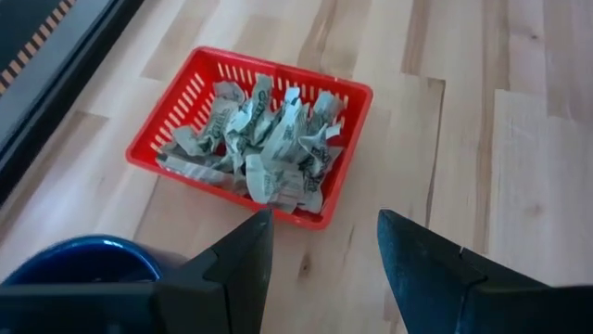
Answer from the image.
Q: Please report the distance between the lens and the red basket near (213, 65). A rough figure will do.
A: That's 25 centimeters.
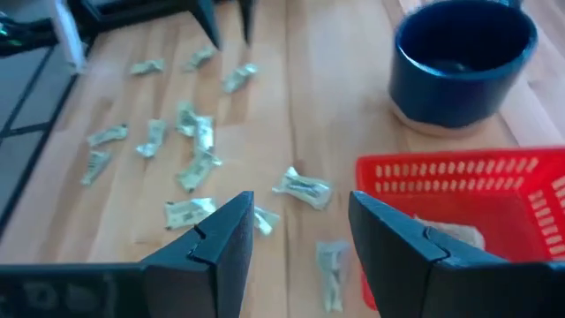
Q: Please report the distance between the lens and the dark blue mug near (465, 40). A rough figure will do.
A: That's 29 centimeters.
